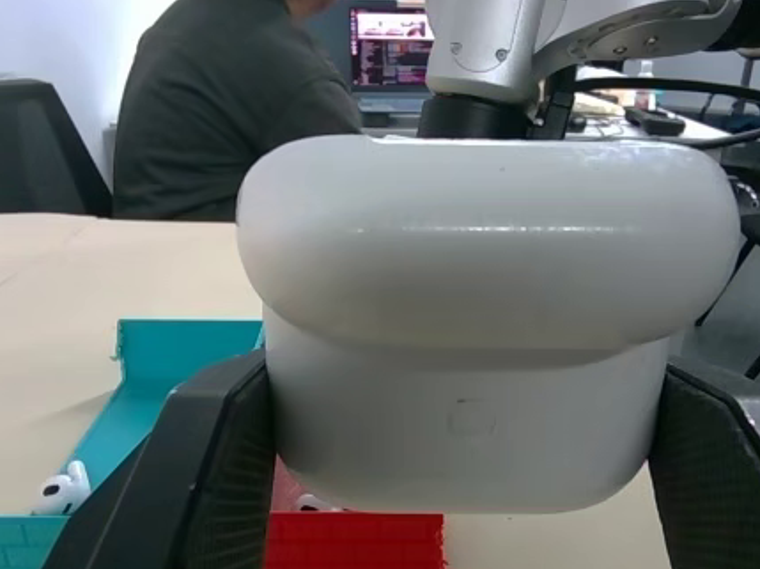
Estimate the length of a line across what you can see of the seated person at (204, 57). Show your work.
True span ≈ 27.3 cm
Edge pixels: (135, 54), (331, 64)
Span in pixels = √((331 − 135)² + (64 − 54)²) = 196 px
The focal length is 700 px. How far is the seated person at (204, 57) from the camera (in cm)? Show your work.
Depth = focal length × true span / span in pixels = 700 × 27.3 / 196 = 97.5 cm
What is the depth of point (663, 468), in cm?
9.1
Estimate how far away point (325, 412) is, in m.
0.087
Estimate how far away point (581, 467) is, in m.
0.087
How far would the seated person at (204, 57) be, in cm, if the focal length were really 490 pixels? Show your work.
Depth = focal length × true span / span in pixels = 490 × 27.3 / 196 = 68.2 cm
